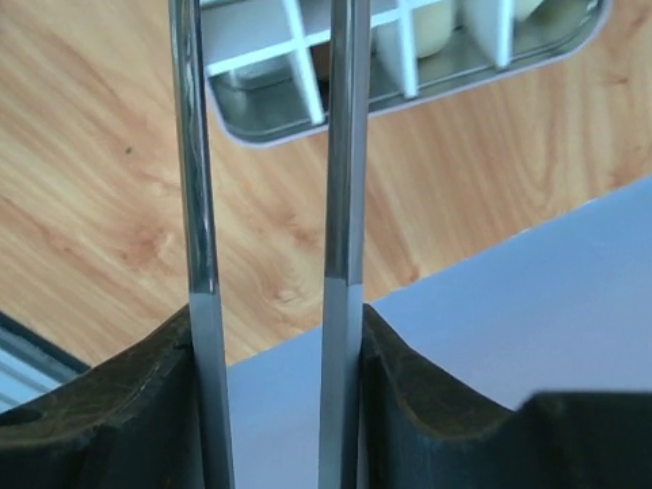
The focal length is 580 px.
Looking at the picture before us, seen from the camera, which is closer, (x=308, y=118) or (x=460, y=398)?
(x=460, y=398)

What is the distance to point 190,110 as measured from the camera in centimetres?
9.8

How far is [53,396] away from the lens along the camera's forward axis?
0.084 m

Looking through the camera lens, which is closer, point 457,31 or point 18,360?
point 457,31

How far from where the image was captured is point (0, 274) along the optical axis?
364 millimetres

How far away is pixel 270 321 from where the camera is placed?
0.464m

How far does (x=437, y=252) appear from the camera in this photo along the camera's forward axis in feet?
1.472

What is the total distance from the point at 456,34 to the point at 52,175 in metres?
0.233

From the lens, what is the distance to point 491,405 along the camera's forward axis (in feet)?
0.252

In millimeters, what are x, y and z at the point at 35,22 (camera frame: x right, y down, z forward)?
(-134, -103, 261)

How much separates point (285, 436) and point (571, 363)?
0.775 feet

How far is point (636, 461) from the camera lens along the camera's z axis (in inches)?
1.25

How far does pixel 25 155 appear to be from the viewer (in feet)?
1.012

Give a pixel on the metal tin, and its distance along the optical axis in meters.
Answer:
(496, 71), 0.276 meters

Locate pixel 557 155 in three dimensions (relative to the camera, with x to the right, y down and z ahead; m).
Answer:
(0.158, -0.061, 0.402)

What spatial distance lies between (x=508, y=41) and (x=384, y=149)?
115 millimetres

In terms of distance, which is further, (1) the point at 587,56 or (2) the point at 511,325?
(2) the point at 511,325

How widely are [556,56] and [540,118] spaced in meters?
0.107
